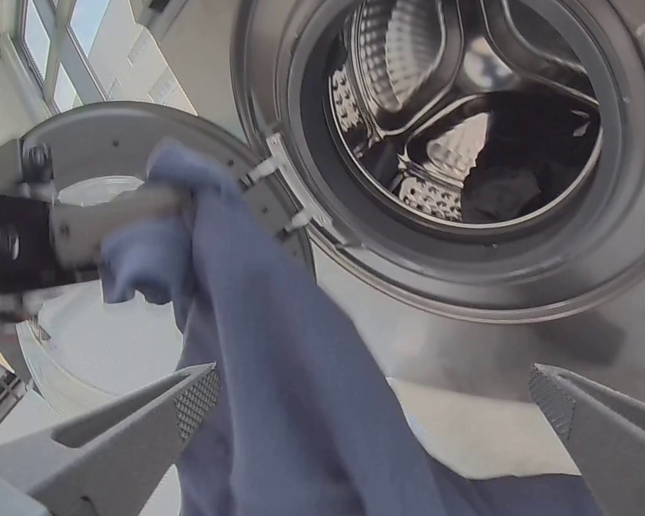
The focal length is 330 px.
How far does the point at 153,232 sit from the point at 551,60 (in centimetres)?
51.7

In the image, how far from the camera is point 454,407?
54.3cm

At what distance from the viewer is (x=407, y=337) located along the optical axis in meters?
0.497

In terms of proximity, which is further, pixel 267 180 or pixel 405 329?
pixel 405 329

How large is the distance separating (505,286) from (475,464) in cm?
31.9

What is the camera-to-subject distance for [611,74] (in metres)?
0.144

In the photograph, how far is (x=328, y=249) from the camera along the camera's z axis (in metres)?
0.448

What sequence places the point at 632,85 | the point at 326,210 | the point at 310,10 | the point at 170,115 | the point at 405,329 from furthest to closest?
the point at 405,329 → the point at 326,210 → the point at 170,115 → the point at 310,10 → the point at 632,85

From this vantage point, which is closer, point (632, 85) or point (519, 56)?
point (632, 85)

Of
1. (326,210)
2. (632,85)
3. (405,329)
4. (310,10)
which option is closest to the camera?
(632,85)

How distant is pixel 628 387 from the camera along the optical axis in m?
0.318

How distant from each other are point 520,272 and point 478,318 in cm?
9.8

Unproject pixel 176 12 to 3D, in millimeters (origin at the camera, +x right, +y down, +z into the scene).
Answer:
(-177, -271, 305)

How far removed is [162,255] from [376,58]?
539mm

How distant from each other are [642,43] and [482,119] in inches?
14.82

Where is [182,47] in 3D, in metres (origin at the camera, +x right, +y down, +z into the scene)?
(-0.177, -0.245, 0.339)

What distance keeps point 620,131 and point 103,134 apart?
0.465 metres

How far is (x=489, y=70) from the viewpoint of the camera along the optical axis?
40.8 cm

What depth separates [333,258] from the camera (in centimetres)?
45.1

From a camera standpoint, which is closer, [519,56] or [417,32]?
[519,56]

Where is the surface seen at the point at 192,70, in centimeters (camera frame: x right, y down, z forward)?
(-16.6, -22.3, 35.8)

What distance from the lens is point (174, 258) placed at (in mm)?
140

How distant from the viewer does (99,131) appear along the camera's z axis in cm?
30.3
